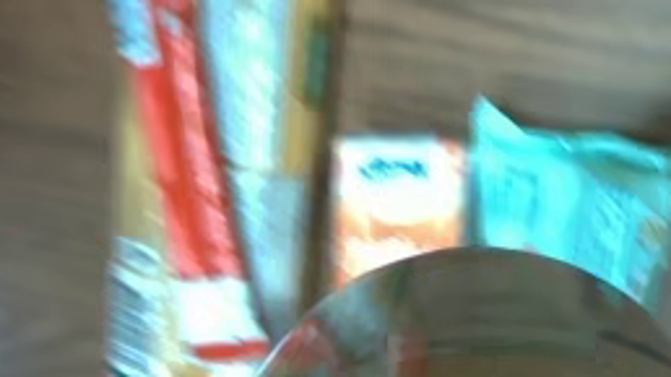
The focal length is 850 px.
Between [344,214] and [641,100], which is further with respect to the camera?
[344,214]

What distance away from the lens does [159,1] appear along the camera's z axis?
31.9 centimetres

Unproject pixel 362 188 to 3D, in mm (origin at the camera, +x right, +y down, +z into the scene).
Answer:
(11, 0, 309)

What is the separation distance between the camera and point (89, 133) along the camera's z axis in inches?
15.62

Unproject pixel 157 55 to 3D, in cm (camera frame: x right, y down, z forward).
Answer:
(-6.2, -4.8, 32.2)

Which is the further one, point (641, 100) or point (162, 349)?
point (162, 349)

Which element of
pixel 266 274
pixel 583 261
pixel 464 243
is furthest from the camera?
pixel 266 274

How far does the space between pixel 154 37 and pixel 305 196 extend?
7.8cm

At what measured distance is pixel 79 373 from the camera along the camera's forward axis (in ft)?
1.38

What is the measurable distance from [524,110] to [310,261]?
103mm

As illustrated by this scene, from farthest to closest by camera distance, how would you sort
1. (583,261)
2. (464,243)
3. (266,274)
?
(266,274) > (464,243) > (583,261)

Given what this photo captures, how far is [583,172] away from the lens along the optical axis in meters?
0.28

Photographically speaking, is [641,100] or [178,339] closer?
[641,100]

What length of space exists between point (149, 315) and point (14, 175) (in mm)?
111

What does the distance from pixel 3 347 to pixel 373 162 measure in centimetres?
22.9

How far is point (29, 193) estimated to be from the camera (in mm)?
416

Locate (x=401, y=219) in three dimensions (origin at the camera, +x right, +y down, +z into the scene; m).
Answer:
(0.025, 0.011, 0.304)

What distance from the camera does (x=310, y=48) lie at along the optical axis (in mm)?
321

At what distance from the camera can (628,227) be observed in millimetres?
271

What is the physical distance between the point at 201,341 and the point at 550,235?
0.469 feet

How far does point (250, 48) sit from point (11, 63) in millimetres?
145

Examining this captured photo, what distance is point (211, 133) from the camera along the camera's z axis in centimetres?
32.2

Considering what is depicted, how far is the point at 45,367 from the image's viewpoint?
1.406ft
